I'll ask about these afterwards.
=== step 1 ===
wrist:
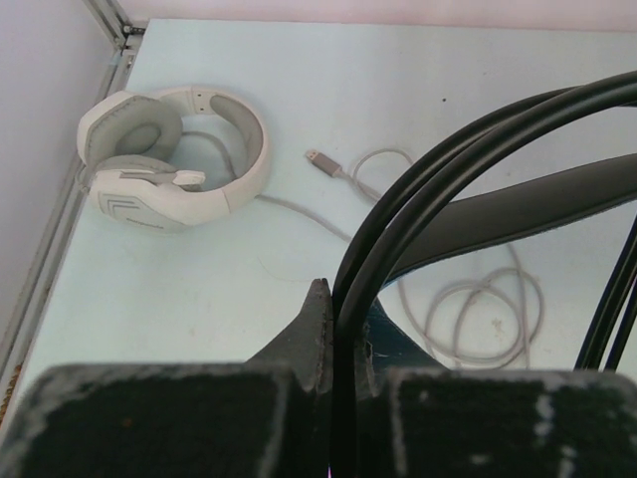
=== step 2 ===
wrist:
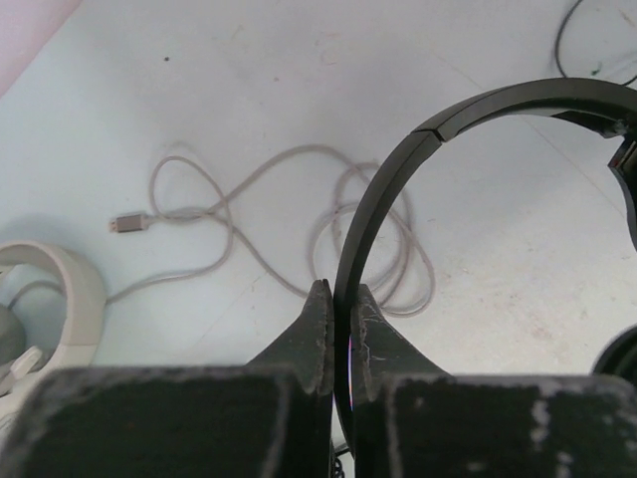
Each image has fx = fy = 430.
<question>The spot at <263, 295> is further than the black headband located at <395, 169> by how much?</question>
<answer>Behind the black headband located at <395, 169>, at a greater camera distance, sits the spot at <263, 295>, by 12.9in.</answer>
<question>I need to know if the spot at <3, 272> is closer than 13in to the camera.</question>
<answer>no</answer>
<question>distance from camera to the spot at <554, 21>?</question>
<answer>The spot at <554, 21> appears at a camera distance of 14.0in.</answer>
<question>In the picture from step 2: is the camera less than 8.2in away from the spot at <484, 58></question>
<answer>no</answer>
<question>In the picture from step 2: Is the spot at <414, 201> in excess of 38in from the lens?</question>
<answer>no</answer>
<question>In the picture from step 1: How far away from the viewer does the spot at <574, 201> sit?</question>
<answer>Along the camera's viewing axis, the spot at <574, 201> is 3.9in out.</answer>
